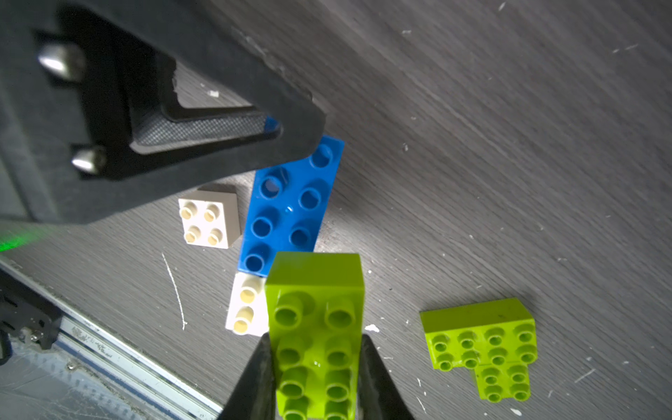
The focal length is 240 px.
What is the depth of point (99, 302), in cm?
23.0
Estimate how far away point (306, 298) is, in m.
0.071
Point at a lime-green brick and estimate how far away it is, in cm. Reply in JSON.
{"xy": [313, 283], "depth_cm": 7.0}
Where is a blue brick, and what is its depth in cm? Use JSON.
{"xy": [292, 187], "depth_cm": 9.2}
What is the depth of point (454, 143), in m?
0.131
